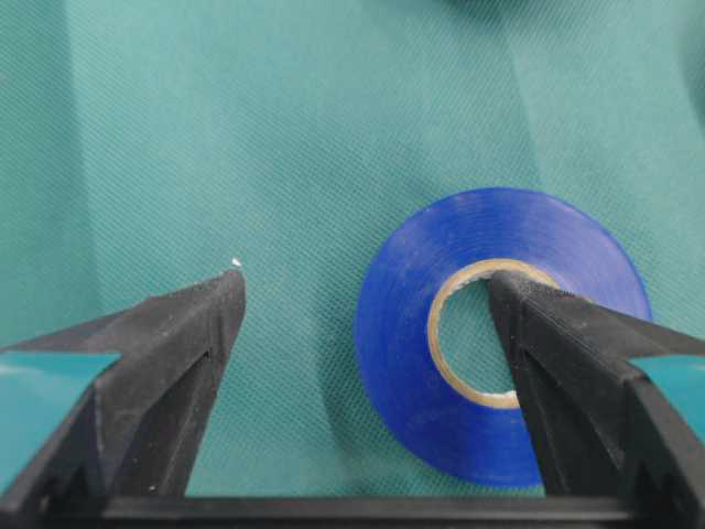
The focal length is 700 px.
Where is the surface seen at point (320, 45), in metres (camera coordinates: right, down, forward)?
(-0.007, -0.065, 0.212)

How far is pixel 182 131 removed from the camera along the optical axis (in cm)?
21.0

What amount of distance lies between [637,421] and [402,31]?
0.489 ft

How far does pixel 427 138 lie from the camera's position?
204 millimetres

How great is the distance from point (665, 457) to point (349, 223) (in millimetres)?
125

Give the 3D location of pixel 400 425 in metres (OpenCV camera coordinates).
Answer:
(0.014, 0.041, 0.174)

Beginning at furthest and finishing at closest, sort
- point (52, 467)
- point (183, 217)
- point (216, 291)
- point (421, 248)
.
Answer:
point (183, 217) → point (421, 248) → point (216, 291) → point (52, 467)

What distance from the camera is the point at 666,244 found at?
0.19m

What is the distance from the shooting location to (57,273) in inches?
8.07

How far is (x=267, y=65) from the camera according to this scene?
21.2 cm

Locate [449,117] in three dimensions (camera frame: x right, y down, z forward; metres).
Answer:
(0.031, -0.042, 0.205)

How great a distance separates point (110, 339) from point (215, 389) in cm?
4.0

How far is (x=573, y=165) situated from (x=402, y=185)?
4.9 centimetres

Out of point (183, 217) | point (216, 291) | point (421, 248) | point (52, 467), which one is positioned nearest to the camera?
point (52, 467)

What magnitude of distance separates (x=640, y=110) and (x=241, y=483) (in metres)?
0.15

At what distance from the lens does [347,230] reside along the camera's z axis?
0.660 feet

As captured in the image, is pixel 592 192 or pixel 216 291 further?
pixel 592 192

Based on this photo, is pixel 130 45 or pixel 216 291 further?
pixel 130 45

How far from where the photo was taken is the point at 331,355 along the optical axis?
0.20 metres

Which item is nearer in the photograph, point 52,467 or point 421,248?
point 52,467

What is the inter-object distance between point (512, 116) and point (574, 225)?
0.04m

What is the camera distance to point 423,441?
0.568 ft

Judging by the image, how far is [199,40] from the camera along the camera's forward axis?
0.21m
